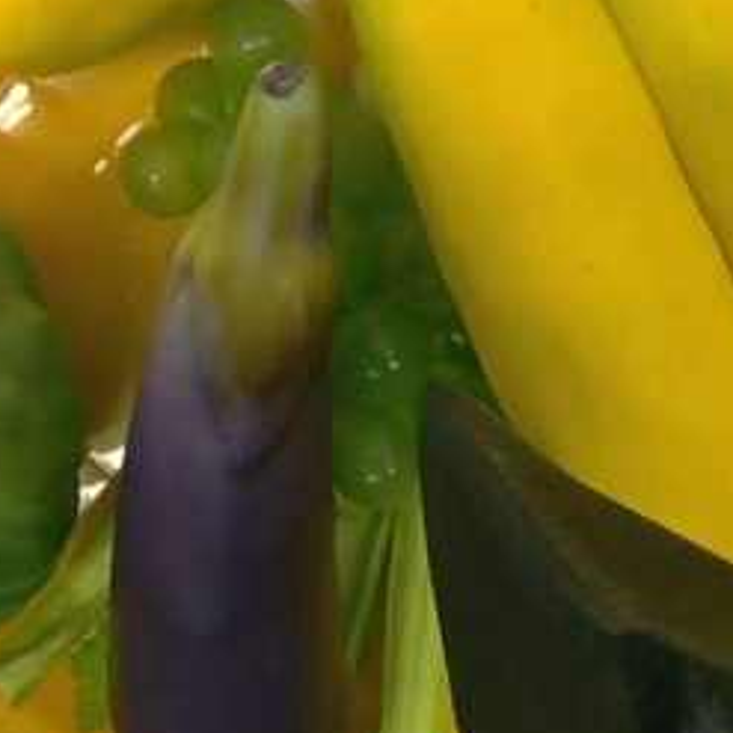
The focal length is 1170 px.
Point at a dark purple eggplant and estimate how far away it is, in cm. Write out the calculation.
Pixel: (232, 716)
Edge pixels: (120, 524), (333, 512)
Size in pixels = √((333 - 120)² + (524 - 512)²) = 213 px
Real size ≈ 3.4 cm
Depth = focal length × real size / size in pixels = 1170 × 3.4 / 213 = 18.7 cm
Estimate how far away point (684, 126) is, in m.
0.151
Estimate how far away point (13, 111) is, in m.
0.248
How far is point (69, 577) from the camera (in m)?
0.247
